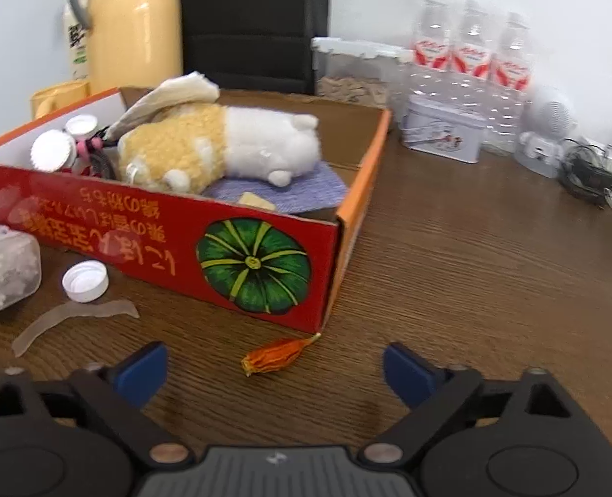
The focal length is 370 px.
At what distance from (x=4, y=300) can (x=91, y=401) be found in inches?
6.45

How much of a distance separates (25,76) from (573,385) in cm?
126.8

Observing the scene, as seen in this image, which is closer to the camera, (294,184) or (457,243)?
(294,184)

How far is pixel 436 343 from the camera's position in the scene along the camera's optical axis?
192 mm

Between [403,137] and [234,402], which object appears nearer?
[234,402]

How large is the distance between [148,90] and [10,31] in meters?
0.861

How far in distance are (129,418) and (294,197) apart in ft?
0.635

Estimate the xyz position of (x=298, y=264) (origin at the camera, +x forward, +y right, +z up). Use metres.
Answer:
(0.163, -0.003, -0.007)

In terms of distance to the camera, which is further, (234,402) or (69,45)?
(69,45)

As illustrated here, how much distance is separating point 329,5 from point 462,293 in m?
0.485

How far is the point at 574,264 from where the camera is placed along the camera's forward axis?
273 millimetres

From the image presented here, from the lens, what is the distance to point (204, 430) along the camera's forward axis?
139mm

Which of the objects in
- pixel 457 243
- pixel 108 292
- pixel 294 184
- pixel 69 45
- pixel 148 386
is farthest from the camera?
pixel 69 45

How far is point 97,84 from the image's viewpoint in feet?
1.308

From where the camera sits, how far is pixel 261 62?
0.471m

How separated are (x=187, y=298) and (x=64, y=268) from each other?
0.100 m

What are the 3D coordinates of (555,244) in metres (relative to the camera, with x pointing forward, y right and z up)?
(0.299, 0.247, 0.006)

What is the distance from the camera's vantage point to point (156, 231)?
0.178m

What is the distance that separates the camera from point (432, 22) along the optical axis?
44.1 centimetres

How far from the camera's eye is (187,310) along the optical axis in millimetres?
195

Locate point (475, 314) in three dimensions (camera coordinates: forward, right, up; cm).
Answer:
(21.3, 10.8, -4.1)

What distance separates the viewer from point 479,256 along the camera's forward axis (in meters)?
0.268

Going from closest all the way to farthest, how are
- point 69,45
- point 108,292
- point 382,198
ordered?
1. point 108,292
2. point 382,198
3. point 69,45
